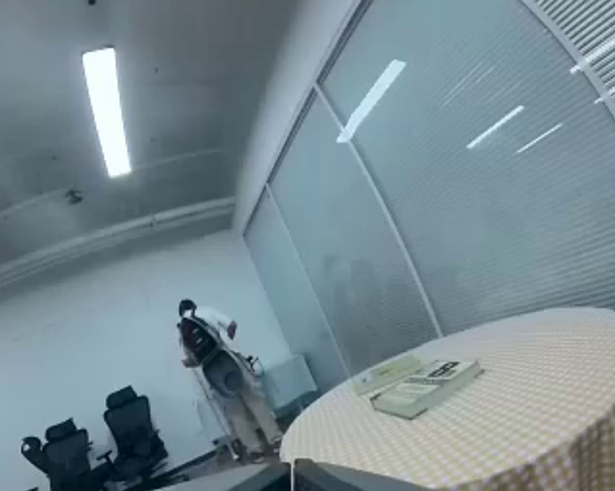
For the log: distance between the spot at [68, 347] and the spot at [373, 334] (cm)? Reply in plain English. A straight line from the spot at [68, 347] to the spot at [373, 334] would be 318 cm long.
For the log: distance between the spot at [112, 114] and the spot at [128, 451] (cm)? Reply in plain English. A straight line from the spot at [112, 114] to the spot at [128, 451] would be 291 cm long.
For the log: distance between the spot at [322, 120] and the spot at [415, 414] (cm)? Reply in plain English. A straight line from the spot at [322, 120] to the spot at [415, 414] would be 179 cm long.
Which of the two, the spot at [373, 334] or the spot at [68, 347], is further from the camera? Reply in plain English. Of the spot at [373, 334] and the spot at [68, 347], the one sitting further away is the spot at [68, 347].
